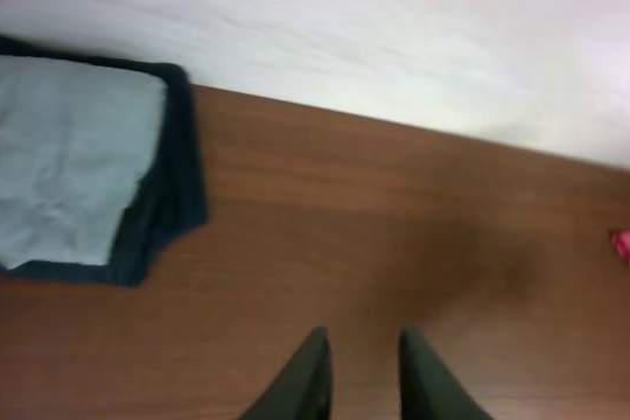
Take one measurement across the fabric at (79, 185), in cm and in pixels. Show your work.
Physical span ≈ 19.7 cm
Edge pixels: (79, 63), (79, 263)
Span in the image = 263 - 63 = 200 px
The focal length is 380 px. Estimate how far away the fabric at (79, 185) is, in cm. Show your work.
Distance = focal length * physical span / span in the image = 380 * 19.7 / 200 = 37.4 cm
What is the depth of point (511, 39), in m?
0.427
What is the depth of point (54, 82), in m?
0.360
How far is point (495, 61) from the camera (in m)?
0.462
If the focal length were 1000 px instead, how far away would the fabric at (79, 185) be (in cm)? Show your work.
Distance = focal length * physical span / span in the image = 1000 * 19.7 / 200 = 98.5 cm
